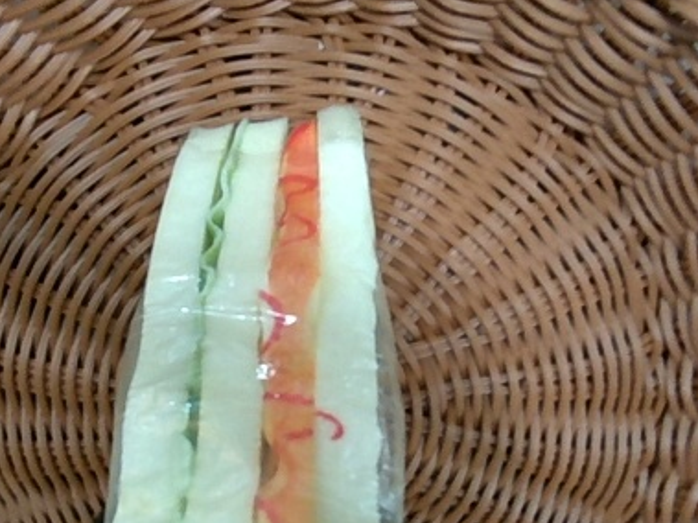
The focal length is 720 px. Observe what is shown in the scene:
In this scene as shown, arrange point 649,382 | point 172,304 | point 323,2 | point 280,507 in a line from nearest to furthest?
point 280,507 → point 172,304 → point 323,2 → point 649,382

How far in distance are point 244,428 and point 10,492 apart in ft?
0.43

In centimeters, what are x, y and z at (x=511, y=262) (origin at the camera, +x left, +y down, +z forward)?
(-4.6, 0.1, 20.9)

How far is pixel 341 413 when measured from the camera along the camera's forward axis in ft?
0.43

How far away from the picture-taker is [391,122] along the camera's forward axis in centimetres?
20.5

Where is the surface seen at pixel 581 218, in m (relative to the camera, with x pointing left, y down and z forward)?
(-0.065, -0.012, 0.208)

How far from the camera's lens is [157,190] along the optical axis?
0.674 feet

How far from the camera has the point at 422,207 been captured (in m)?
0.21

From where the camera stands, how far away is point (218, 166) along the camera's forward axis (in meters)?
0.17

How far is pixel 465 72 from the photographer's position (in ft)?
0.67

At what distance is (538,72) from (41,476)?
187mm

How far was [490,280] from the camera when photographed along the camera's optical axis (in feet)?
0.68

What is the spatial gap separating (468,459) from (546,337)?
0.04 m

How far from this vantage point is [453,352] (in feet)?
0.69

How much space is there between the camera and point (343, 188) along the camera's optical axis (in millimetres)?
160

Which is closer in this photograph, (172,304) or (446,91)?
(172,304)

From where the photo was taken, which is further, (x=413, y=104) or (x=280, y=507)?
(x=413, y=104)

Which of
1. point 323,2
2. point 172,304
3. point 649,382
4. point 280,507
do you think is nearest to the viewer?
point 280,507

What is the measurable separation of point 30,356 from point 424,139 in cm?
13.3

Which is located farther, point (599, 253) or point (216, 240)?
point (599, 253)

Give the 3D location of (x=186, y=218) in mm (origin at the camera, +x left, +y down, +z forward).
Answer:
(37, -10, 162)

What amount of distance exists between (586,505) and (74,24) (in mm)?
200

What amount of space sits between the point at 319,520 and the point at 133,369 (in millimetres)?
48
